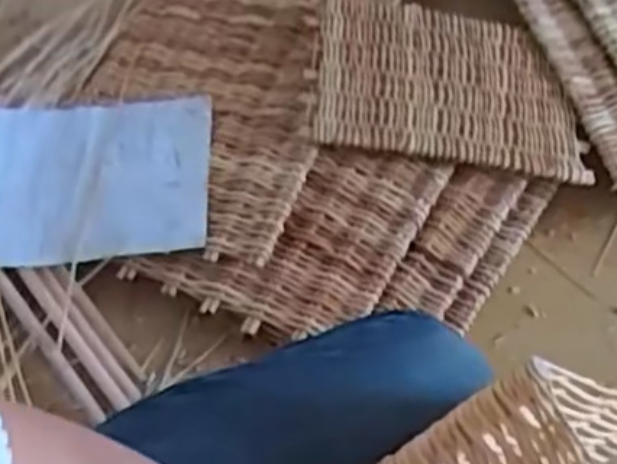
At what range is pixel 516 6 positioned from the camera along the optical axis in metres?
1.141

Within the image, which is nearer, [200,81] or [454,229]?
[454,229]

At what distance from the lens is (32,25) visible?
1.201 metres

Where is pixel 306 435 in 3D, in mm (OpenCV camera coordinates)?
(-1, 124, 541)

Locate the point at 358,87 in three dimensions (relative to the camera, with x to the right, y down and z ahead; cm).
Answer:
(5.9, -16.9, 104.0)

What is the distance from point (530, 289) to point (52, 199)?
553 mm

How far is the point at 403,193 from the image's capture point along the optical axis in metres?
1.003

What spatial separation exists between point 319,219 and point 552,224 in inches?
11.21

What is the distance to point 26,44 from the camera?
3.862 ft

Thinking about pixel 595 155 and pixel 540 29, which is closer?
pixel 595 155

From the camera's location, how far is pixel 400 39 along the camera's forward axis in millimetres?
1106

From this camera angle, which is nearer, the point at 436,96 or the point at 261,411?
the point at 261,411

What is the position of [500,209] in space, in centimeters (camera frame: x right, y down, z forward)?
(22.3, -2.6, 102.3)

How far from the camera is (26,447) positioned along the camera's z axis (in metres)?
0.330

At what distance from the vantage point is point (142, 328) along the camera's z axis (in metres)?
0.974

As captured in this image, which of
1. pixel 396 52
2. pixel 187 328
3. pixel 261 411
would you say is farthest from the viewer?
pixel 396 52

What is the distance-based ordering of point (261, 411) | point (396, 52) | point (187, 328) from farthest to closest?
1. point (396, 52)
2. point (187, 328)
3. point (261, 411)

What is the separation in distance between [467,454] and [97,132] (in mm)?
699

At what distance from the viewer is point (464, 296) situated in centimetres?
97.6

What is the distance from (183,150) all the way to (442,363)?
548 mm

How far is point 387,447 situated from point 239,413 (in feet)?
0.305

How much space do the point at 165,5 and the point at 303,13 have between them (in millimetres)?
190

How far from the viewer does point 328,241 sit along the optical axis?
0.969 m
